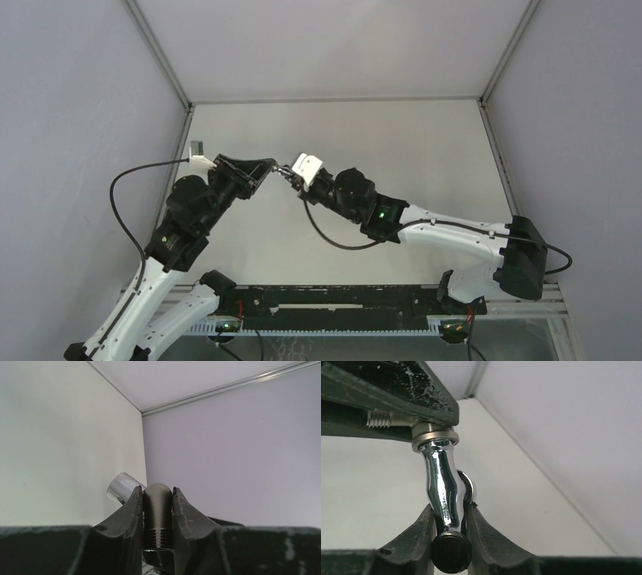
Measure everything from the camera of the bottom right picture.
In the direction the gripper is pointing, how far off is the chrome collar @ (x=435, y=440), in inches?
0.3 inches or so.
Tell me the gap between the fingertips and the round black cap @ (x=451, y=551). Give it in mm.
Close to 48 millimetres.
